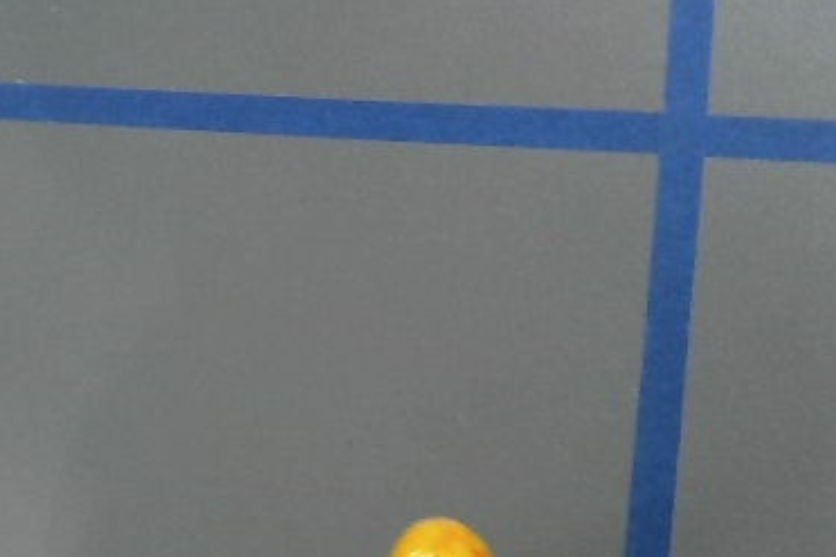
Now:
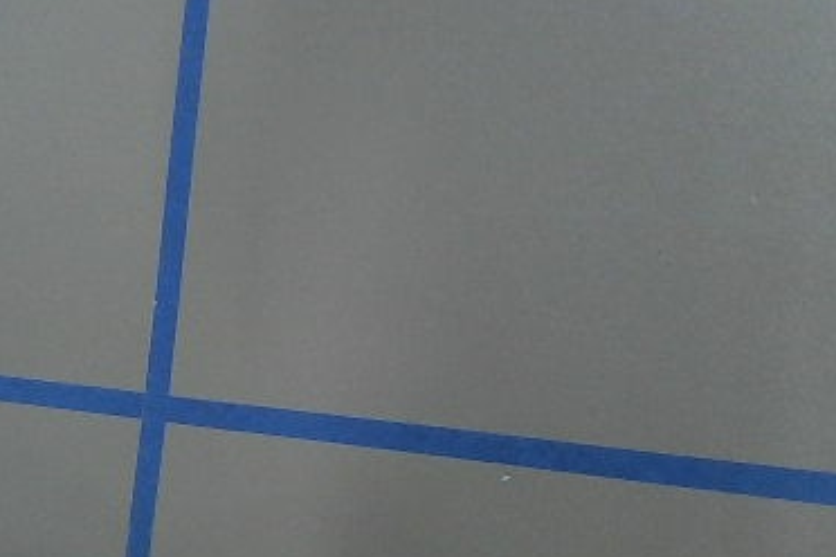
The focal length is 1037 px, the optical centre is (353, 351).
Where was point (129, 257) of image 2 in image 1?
out of view
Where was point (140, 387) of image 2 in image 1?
[661, 106]
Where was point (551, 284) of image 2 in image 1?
out of view
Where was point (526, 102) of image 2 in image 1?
out of view
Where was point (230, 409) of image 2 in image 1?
[821, 130]
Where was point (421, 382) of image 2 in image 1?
out of view
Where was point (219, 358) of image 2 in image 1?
[795, 51]
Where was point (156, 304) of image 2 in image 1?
out of view
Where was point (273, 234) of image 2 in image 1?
out of view
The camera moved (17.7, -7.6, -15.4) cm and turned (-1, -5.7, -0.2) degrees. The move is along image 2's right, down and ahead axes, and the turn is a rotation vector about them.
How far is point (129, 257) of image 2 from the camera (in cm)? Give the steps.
In image 1: out of view, so can't triangulate
Depth by eye ≈ 39.7 cm
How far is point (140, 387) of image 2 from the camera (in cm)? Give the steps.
In image 1: (661, 106)
Lens distortion: small
Without the rotation = (661, 106) rotated by (1, 5.7, 0.2) degrees = (780, 79)
Disparity in x = 780 − 140 = 640 px
Pixels from centre = 780 − 353 = 427 px
Depth = (focal length × move right − pixels from centre × move ahead) / disparity = (1037 × 17.7 − 427 × (-15.4)) / 640 = (18354.9 − (-6575.8)) / 640 = 24930.7 / 640 = 39.0 cm
